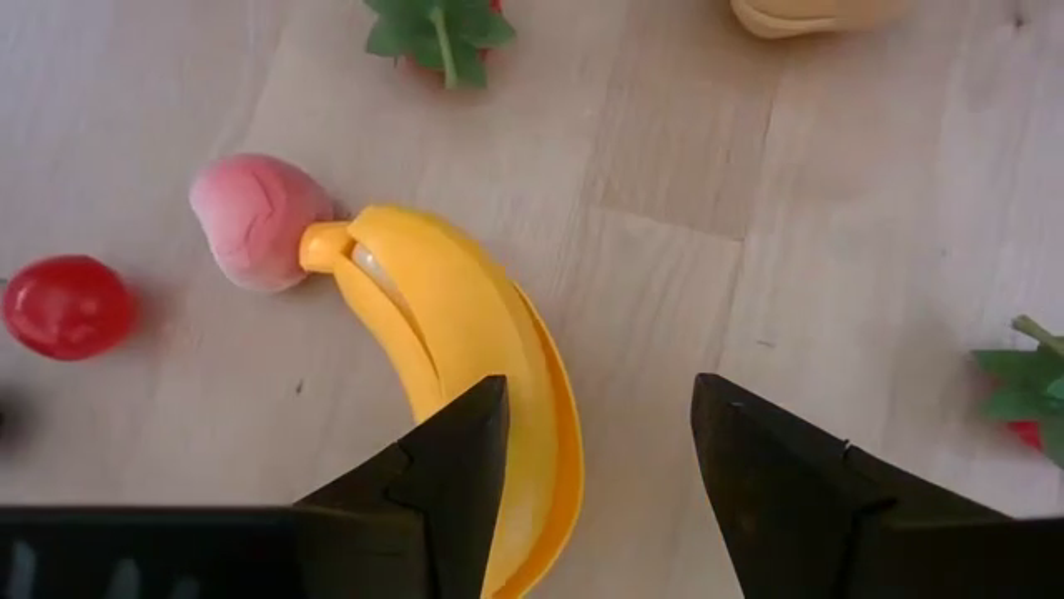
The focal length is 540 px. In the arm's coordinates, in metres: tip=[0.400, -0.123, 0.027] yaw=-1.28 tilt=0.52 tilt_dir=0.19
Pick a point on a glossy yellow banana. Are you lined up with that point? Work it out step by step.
Glossy yellow banana: at (458, 348)
Where the gripper would land: (578, 399)
Gap right in the image ≈ -0.026 m
Gap up in the image ≈ 0.010 m
Image right, in the arm's axes = (cos(yaw), sin(yaw)) = (cos(-1.28), sin(-1.28)) = (0.287, -0.958)
Image up, in the arm's axes = (-sin(yaw), cos(yaw)) = (0.958, 0.287)
Move = gap right * image right + gap up * image up = -0.026 * (0.287, -0.958) + 0.010 * (0.958, 0.287) = (0.002, 0.028) m
Goal = tip + move = (0.400, -0.123) + (0.002, 0.028) = (0.402, -0.095) m
Length of the move = sqrt(0.002^2 + 0.028^2) = 0.028 m
Lined up (within 0.02 m)? 0.028 >= 0.02, so no
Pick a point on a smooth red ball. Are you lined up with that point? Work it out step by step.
Smooth red ball: at (67, 306)
Where the gripper would land: (578, 399)
Gap right in the image ≈ -0.115 m
Gap up in the image ≈ 0.020 m
Image right, in the arm's axes = (cos(yaw), sin(yaw)) = (cos(-1.28), sin(-1.28)) = (0.287, -0.958)
Image up, in the arm's axes = (-sin(yaw), cos(yaw)) = (0.958, 0.287)
Move = gap right * image right + gap up * image up = -0.115 * (0.287, -0.958) + 0.020 * (0.958, 0.287) = (-0.014, 0.116) m
Goal = tip + move = (0.400, -0.123) + (-0.014, 0.116) = (0.386, -0.007) m
Length of the move = sqrt((-0.014)^2 + 0.116^2) = 0.117 m
Lined up (within 0.02 m)? 0.117 >= 0.02, so no
